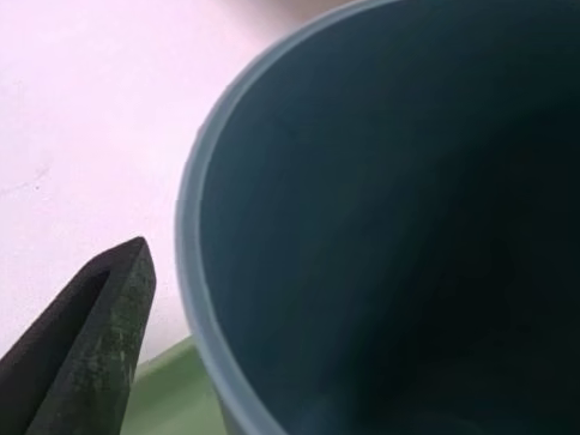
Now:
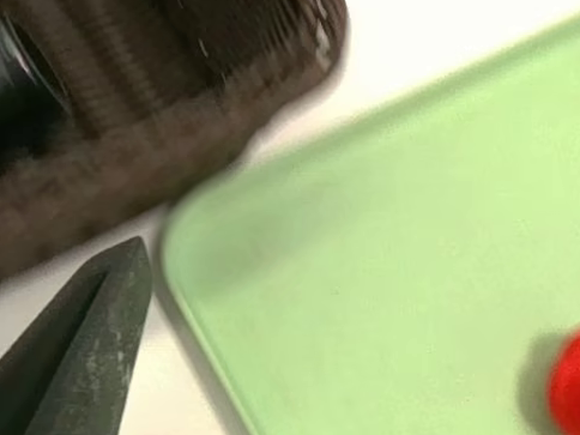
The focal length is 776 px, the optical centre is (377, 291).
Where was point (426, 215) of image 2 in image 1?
out of view
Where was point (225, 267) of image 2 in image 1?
out of view
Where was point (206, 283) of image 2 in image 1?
out of view
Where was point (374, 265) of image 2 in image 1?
out of view
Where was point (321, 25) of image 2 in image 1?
out of view
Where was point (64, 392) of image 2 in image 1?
on the gripper
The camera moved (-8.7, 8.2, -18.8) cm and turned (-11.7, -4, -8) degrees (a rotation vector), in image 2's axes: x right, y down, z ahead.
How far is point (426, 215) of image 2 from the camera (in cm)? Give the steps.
In image 1: out of view, so can't triangulate
Depth by eye ≈ 34.1 cm
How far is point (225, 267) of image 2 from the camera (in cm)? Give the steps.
In image 1: out of view, so can't triangulate
Depth by eye ≈ 32.5 cm
